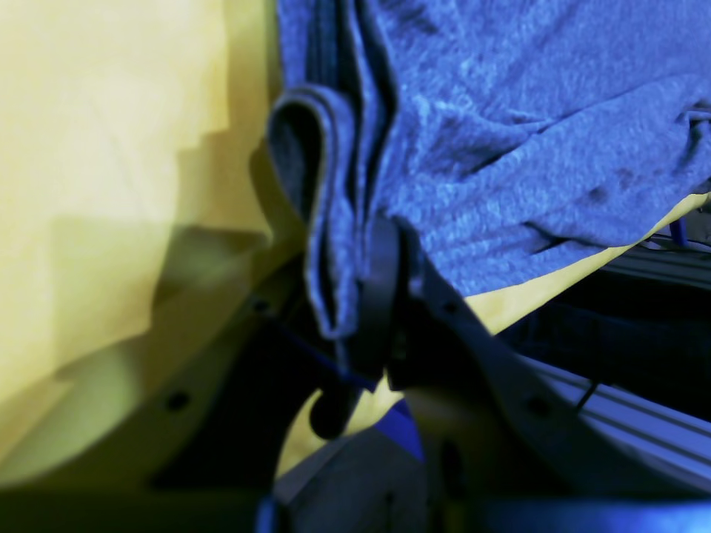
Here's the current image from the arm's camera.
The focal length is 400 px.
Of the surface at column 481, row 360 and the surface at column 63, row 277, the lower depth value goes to the surface at column 481, row 360.
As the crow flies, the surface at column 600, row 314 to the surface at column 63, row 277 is 1.022 m.
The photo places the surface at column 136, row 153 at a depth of 0.099 m.
